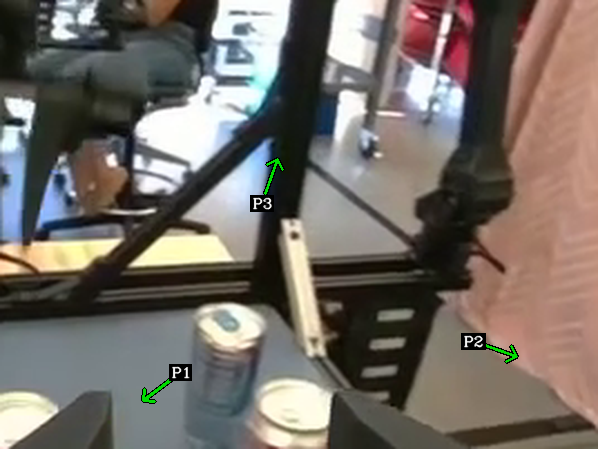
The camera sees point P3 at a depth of 79 cm.
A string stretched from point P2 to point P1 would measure 210 cm.
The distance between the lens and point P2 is 255 cm.
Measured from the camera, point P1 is 65 cm away.
